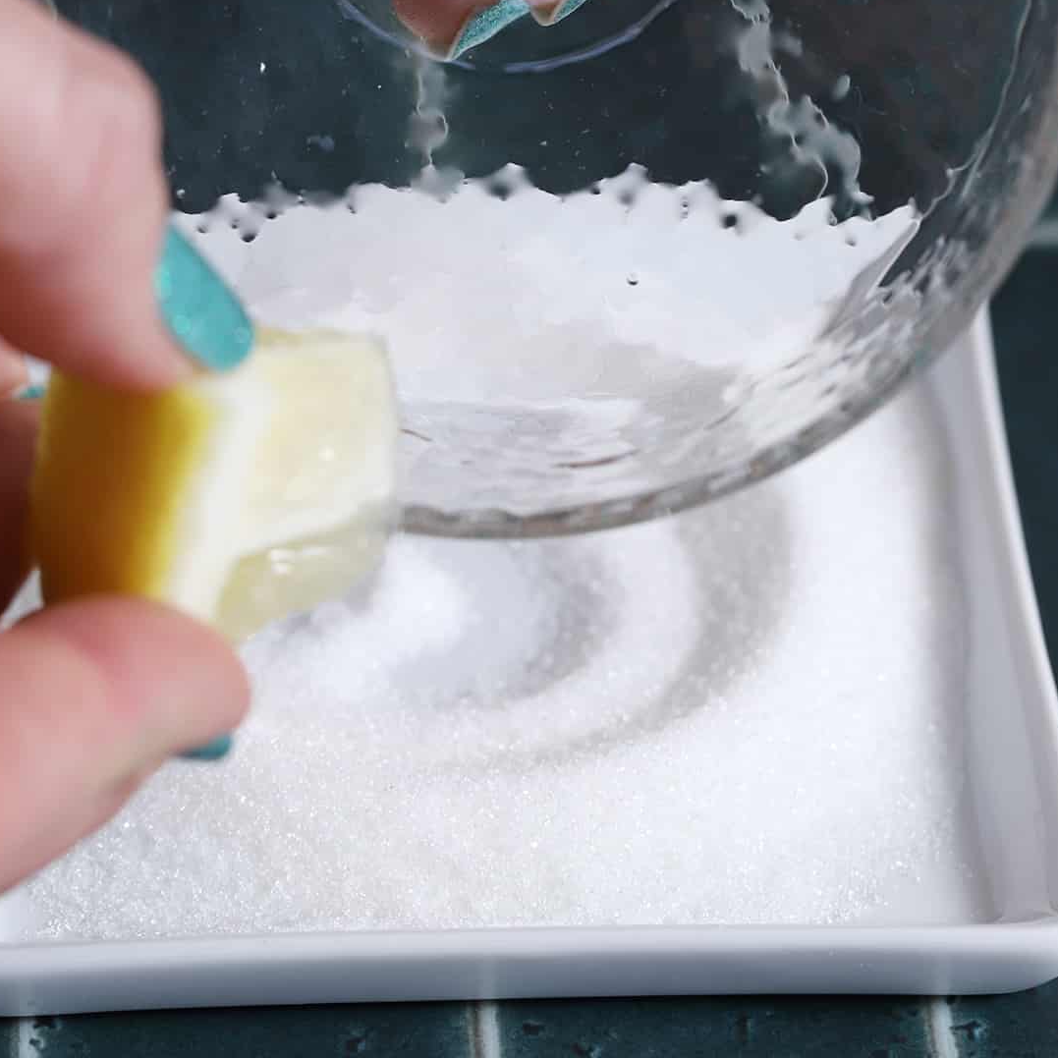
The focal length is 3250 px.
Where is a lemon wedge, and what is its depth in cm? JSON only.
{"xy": [221, 483], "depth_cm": 27.3}
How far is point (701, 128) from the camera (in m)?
0.341
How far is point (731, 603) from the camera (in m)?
0.352
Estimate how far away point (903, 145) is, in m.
0.328
